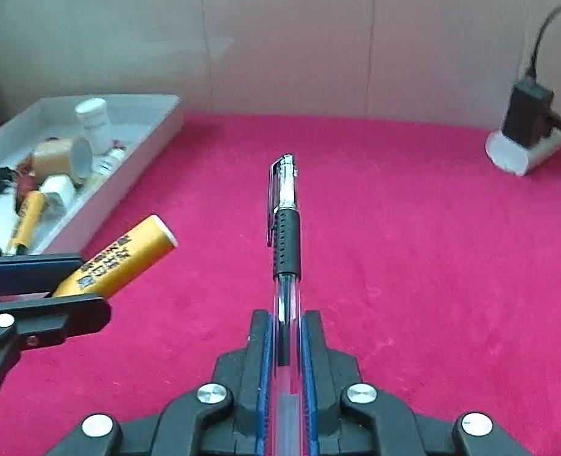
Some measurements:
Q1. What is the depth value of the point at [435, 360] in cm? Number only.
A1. 20.2

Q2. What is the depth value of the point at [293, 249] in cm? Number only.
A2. 14.0

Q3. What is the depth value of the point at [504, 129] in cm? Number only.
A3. 34.7

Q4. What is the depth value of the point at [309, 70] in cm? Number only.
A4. 42.1

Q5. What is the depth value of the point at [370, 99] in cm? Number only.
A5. 43.3

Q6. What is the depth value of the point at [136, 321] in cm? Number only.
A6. 23.3

